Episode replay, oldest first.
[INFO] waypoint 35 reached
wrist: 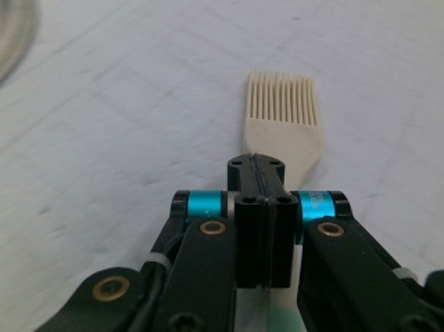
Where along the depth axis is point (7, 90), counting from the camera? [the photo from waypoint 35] 12.7 cm, roughly.
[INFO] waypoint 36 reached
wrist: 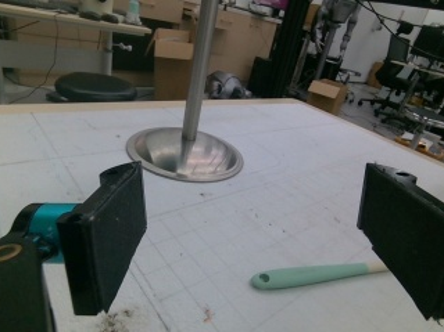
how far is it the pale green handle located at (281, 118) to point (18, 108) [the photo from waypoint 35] They're about 10.9 cm apart.
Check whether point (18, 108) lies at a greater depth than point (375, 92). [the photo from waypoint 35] No
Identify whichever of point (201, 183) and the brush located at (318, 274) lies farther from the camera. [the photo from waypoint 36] The more distant is point (201, 183).
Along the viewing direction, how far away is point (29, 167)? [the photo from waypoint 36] 29.1 cm or so.
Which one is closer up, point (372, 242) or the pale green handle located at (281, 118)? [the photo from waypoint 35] Point (372, 242) is closest.
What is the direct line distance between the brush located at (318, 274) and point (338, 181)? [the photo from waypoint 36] Somewhere around 19.3 cm.
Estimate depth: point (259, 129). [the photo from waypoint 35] 11.7 cm or so.
